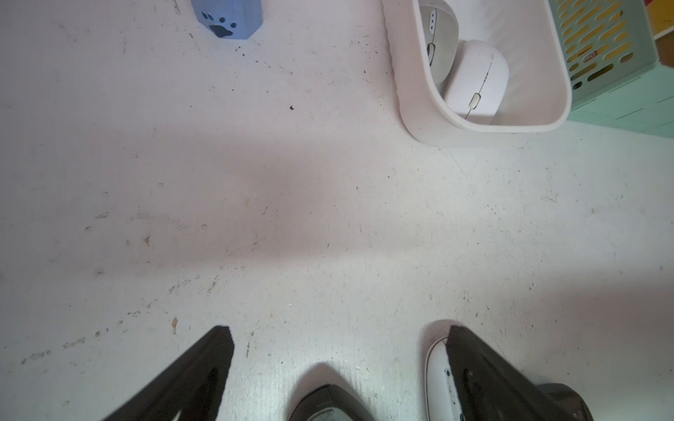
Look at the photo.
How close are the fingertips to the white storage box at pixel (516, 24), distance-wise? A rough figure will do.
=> 37 centimetres away.
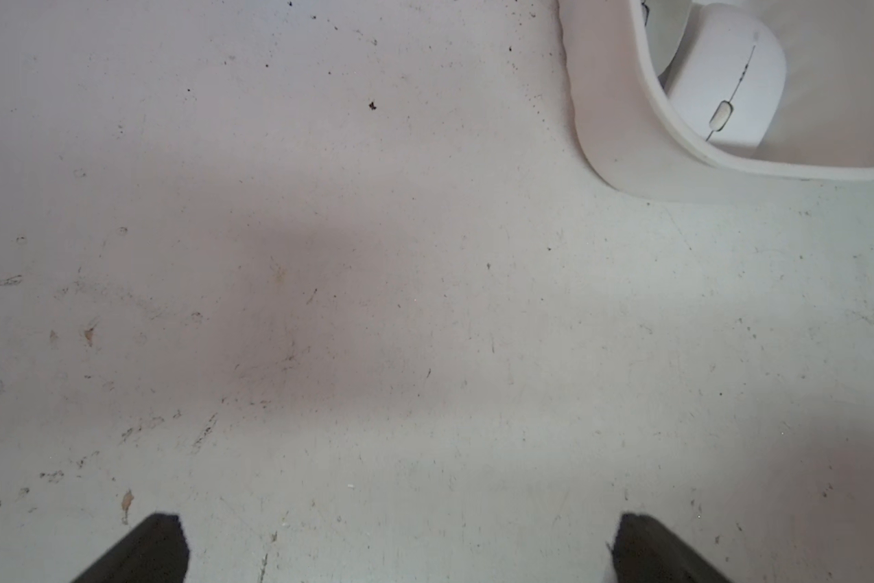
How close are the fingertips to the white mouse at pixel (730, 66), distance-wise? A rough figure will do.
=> 29 centimetres away.
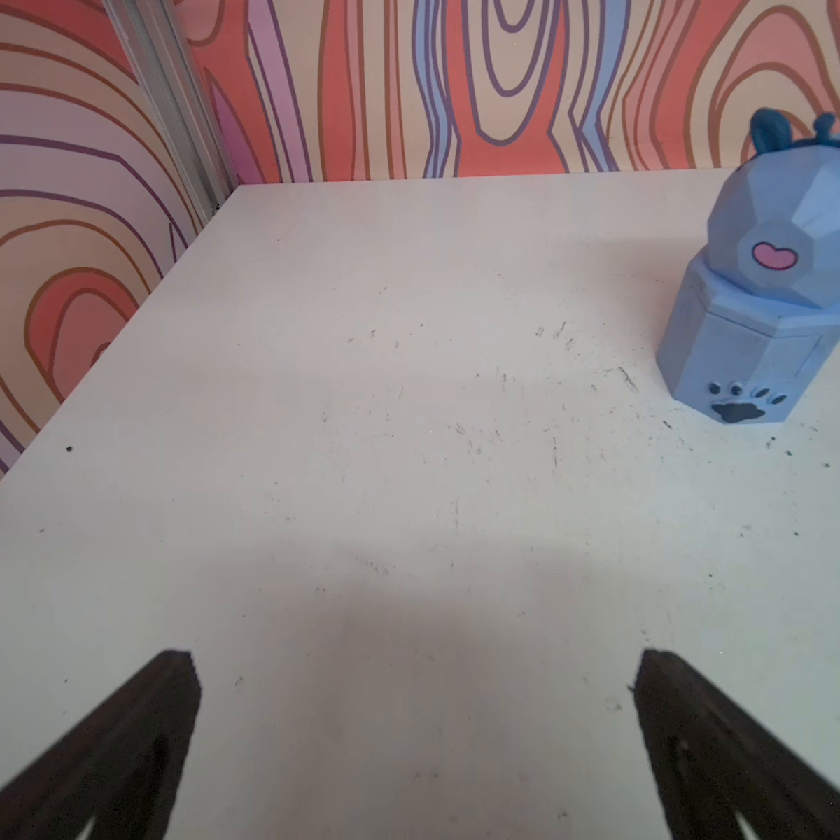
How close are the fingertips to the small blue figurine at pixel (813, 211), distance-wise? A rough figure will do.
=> 18 centimetres away.
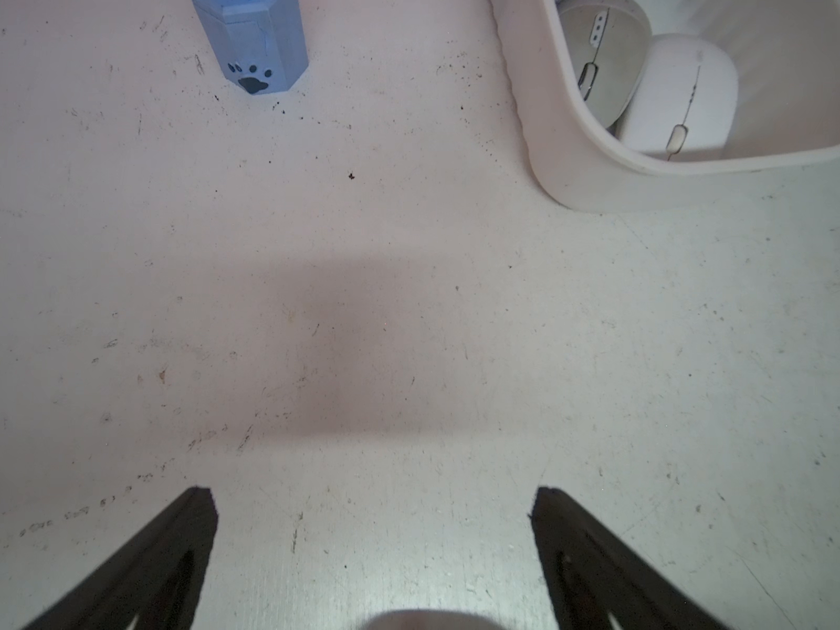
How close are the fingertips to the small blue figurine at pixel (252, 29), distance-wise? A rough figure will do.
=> 24 centimetres away.
